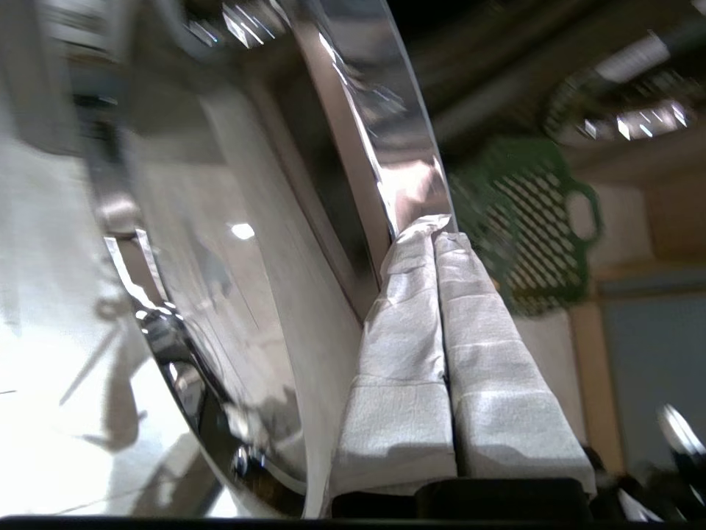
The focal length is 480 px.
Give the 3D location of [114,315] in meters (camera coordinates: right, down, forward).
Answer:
(-0.428, 0.092, 0.887)

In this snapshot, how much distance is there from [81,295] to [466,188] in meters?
0.758

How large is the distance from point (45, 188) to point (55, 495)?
51.6 centimetres

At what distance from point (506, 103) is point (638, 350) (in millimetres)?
852

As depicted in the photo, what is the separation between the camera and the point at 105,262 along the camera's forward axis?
89.4 centimetres

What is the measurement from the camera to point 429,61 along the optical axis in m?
0.789

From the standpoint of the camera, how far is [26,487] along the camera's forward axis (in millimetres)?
778

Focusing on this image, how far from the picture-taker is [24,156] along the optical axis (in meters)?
0.864

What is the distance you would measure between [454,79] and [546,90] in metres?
0.181

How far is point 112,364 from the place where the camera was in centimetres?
86.9

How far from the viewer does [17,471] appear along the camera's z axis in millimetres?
778

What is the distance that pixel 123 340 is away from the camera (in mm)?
885

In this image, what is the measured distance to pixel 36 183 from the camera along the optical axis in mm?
868

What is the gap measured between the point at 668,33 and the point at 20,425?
3.920 ft

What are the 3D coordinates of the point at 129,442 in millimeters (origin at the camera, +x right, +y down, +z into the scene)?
(-390, 312, 857)

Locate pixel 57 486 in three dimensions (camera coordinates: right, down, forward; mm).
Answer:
(-477, 359, 797)

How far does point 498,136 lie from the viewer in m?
1.050

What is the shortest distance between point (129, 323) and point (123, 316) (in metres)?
0.020
